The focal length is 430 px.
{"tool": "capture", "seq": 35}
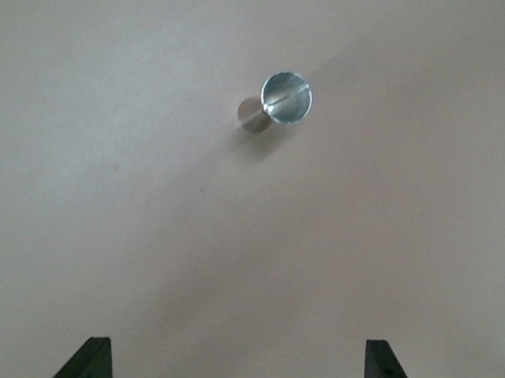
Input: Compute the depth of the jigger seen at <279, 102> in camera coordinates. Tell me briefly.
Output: Depth: 15.5 inches.
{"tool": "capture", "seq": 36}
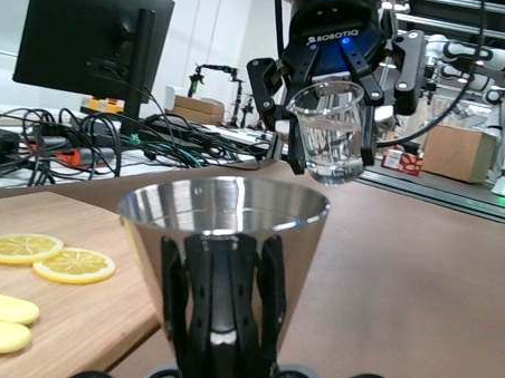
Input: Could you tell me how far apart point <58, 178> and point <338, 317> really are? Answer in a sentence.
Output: That's roughly 18.7 inches.
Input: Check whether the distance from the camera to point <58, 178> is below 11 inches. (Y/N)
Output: N
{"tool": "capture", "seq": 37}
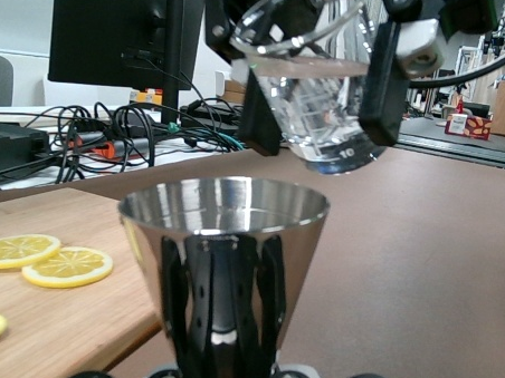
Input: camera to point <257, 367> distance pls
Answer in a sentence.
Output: That's 3.9 inches.
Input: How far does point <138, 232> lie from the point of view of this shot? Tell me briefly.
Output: About 3.6 inches.
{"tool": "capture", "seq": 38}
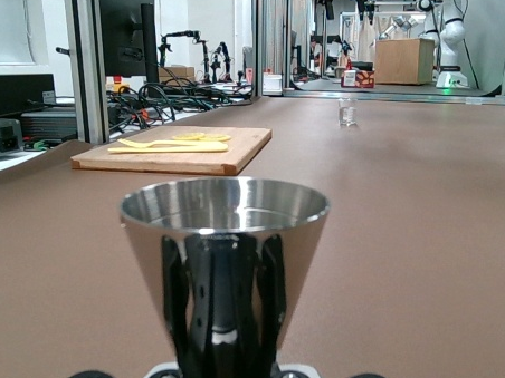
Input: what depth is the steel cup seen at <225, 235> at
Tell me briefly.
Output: 3.3 inches or so.
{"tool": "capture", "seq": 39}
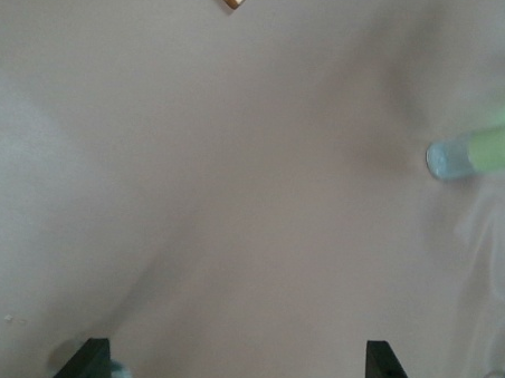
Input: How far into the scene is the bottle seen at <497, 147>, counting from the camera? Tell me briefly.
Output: 25.8 inches.
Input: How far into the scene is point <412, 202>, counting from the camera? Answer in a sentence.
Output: I'd estimate 28.8 inches.
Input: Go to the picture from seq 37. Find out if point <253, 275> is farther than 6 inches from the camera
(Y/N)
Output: N
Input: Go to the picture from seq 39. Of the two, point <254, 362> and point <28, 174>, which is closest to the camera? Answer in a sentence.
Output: It looks like point <28, 174> is nearer.
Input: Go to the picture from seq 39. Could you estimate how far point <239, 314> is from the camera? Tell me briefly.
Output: 20.9 inches from the camera.
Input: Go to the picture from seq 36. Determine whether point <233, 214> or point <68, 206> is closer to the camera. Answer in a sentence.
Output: Point <233, 214> is nearer.
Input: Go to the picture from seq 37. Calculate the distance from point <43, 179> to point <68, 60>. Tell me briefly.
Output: Straight line: 14.9 inches.
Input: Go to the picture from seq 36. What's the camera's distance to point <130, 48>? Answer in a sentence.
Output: That's 44.1 inches.
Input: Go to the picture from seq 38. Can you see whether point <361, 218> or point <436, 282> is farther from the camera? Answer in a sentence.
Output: Point <361, 218> is the more distant one.
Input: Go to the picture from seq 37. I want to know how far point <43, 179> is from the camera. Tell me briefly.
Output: Close to 22.7 inches.
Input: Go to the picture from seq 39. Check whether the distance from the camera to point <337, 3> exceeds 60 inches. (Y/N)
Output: N
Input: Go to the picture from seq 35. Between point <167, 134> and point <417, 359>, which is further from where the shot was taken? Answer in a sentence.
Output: Point <417, 359> is farther.
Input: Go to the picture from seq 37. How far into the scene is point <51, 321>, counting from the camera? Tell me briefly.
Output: Looks like 9.8 inches.
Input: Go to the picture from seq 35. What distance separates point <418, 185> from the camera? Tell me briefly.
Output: 21.7 inches or so.
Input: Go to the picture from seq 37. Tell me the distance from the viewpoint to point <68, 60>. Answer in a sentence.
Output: It's roughly 33.7 inches from the lens.
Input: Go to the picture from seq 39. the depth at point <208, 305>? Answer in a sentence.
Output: It's roughly 20.2 inches from the lens.
